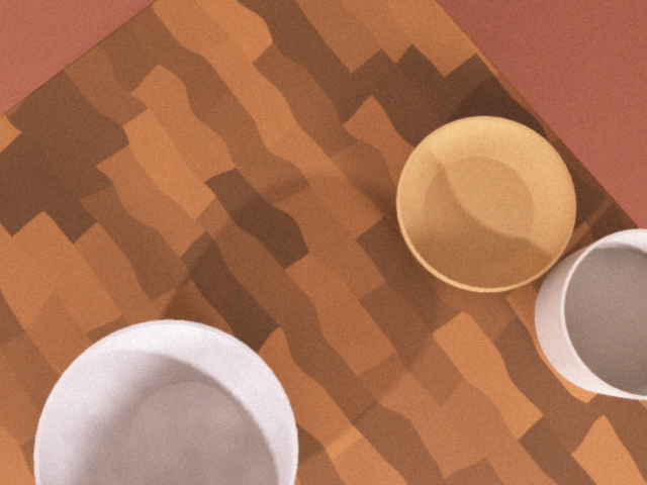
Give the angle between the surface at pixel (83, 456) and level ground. About 58°.
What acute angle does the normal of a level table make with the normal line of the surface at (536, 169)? About 40°.
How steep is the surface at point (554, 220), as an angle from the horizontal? About 46°.
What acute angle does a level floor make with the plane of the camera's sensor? About 9°.
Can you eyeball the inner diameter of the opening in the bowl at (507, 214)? About 12 centimetres.
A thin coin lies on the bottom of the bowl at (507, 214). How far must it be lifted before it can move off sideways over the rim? About 3 centimetres.
